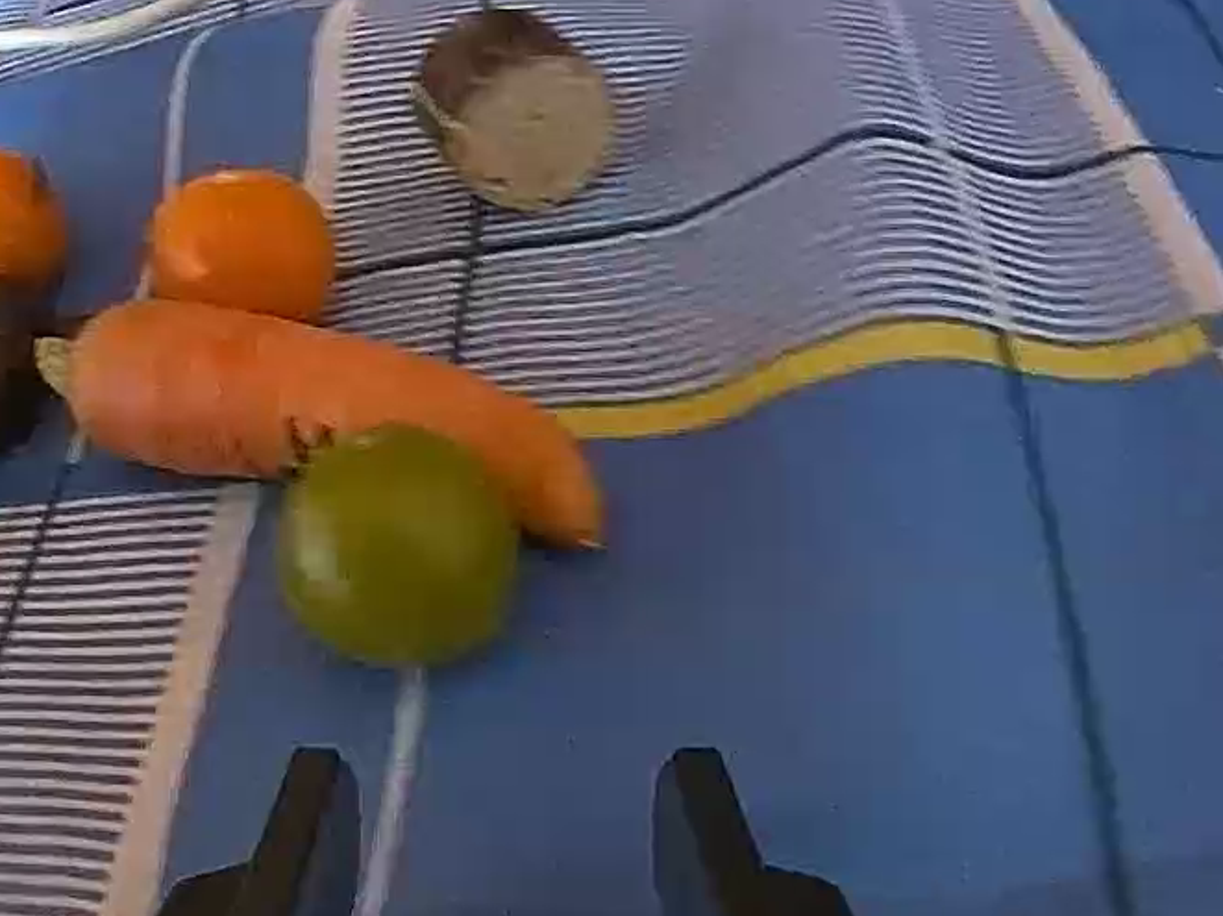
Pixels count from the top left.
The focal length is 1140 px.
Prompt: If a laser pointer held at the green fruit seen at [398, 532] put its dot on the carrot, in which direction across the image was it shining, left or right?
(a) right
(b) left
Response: b

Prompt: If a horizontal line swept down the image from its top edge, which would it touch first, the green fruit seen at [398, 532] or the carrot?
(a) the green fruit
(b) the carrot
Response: b

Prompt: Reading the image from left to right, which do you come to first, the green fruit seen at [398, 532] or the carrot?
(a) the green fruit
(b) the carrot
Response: b

